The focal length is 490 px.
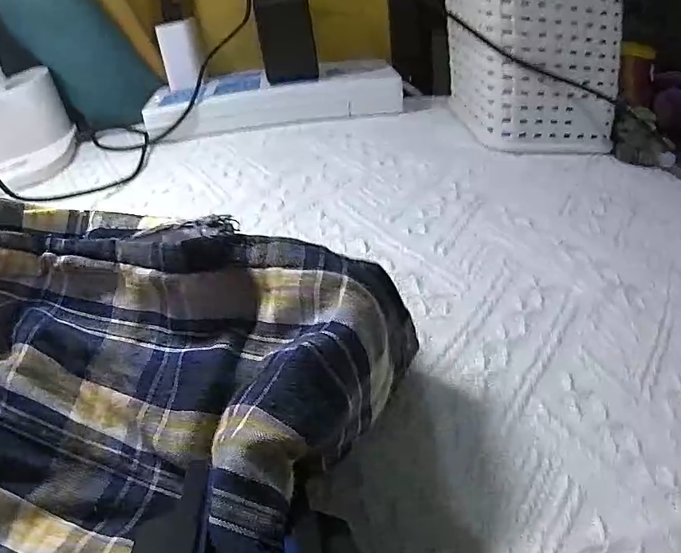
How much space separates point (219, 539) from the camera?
8.4cm

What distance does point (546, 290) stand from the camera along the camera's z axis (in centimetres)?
18.9

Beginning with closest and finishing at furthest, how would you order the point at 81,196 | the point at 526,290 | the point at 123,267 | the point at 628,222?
1. the point at 123,267
2. the point at 526,290
3. the point at 628,222
4. the point at 81,196

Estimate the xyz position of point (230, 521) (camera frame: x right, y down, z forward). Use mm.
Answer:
(-20, 48, 86)

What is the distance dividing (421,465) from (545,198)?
16.4 cm

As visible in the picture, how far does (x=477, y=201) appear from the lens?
24.1 cm

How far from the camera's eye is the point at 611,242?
21.2 centimetres

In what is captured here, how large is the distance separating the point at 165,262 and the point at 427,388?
91 mm

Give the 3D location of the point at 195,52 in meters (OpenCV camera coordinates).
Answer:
(-0.100, -0.174, 0.337)

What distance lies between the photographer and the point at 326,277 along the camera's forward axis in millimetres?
129

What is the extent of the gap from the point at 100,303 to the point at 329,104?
0.807 feet

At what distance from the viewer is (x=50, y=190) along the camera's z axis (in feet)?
0.976

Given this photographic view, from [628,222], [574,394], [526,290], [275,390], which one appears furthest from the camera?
[628,222]

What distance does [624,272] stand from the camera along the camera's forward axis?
0.196 m

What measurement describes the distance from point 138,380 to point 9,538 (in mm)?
57

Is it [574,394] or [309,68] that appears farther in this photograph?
[309,68]

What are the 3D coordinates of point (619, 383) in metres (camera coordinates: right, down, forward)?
(0.101, 0.033, 0.152)

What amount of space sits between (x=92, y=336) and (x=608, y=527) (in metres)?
0.158

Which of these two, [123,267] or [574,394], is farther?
[574,394]

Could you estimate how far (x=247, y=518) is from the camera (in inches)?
3.43

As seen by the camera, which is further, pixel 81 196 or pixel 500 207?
pixel 81 196

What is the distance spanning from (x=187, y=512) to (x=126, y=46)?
35.0cm

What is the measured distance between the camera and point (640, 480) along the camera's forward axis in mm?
124
